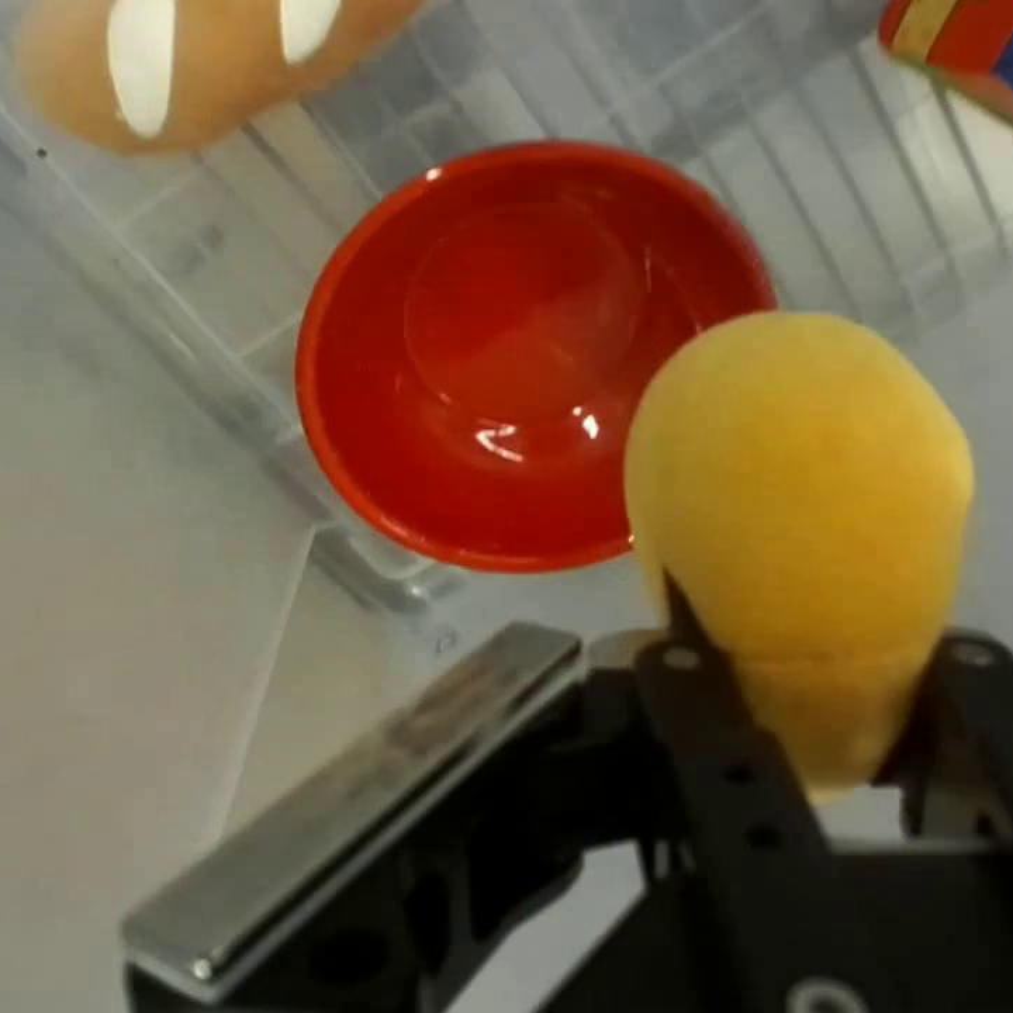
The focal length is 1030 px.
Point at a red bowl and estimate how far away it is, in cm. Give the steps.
Pixel: (528, 352)
Endpoints: (396, 542), (629, 152)
Size in pixels = sqrt((629 - 396)^2 + (542 - 152)^2) = 454 px
Physical size: about 15.2 cm
Depth = focal length * physical size / size in pixels = 1030 * 15.2 / 454 = 34.5 cm
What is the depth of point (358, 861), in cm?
9.3
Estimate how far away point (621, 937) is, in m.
0.089
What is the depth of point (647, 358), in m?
0.379
